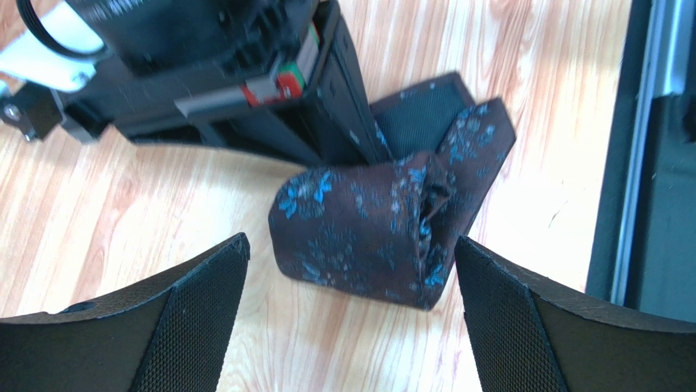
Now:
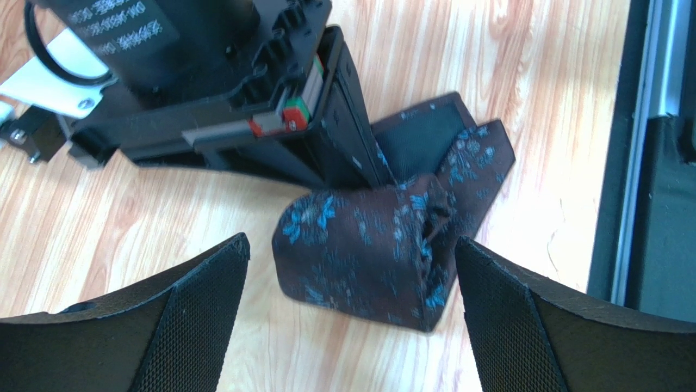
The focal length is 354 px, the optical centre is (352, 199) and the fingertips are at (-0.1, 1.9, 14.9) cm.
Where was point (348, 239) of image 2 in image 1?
[345, 213]
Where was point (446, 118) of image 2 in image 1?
[446, 98]
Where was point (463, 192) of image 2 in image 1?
[463, 171]
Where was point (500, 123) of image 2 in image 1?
[501, 102]
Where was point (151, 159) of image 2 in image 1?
[147, 136]
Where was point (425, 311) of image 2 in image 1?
[424, 288]
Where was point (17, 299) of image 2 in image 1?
[15, 282]
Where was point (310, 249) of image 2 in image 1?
[307, 223]
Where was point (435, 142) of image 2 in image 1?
[435, 122]
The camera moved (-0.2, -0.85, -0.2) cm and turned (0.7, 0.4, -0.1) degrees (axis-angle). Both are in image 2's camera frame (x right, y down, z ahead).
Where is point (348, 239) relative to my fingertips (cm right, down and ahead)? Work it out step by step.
Same point in image 1: (345, 213)
Lens distortion: small
Corrected for the turn = (345, 213) rotated by (-0.7, -0.4, 0.1) degrees = (342, 217)
Disparity in y = 217 − 239 = -22 px
Pixels from centre = 217 − 199 = 18 px
Depth = (focal length × move down − pixels from centre × move ahead) ÷ disparity = (354 × (-0.85) − 18 × (-0.2)) ÷ (-22) = (-300.9 − (-3.6)) ÷ (-22) = -297.3 ÷ (-22) = 13.5 cm
Right of the camera = (x − centre x) × depth ÷ focal length = (348 − 352) × 13.5 ÷ 354 = -0.2 cm
Down from the camera = (y − centre y) × depth ÷ focal length = (239 − 199) × 13.5 ÷ 354 = 1.5 cm
Offset = (right, down, depth) − fingertips = (-0.2, 1.5, 13.5) − (-0.1, 1.9, 14.9) = (-0.1, -0.4, -1.4) cm
Is that point where the fingertips would close? maybe
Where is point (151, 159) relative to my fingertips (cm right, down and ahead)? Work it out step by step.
Same point in image 1: (147, 136)
Lens distortion: small
Corrected for the turn = (147, 136) rotated by (-0.7, -0.4, 0.1) degrees = (144, 140)
Disparity in y = 140 − 159 = -19 px
Pixels from centre = 140 − 199 = -59 px
Depth = (focal length × move down − pixels from centre × move ahead) ÷ disparity = (354 × (-0.85) − (-59) × (-0.2)) ÷ (-19) = (-300.9 − 11.8) ÷ (-19) = -312.7 ÷ (-19) = 16.5 cm
Right of the camera = (x − centre x) × depth ÷ focal length = (151 − 352) × 16.5 ÷ 354 = -9.4 cm
Down from the camera = (y − centre y) × depth ÷ focal length = (159 − 199) × 16.5 ÷ 354 = -1.9 cm
Offset = (right, down, depth) − fingertips = (-9.4, -1.9, 16.5) − (-0.1, 1.9, 14.9) = (-9.3, -3.8, 1.6) cm
Is that point where the fingertips would close? no
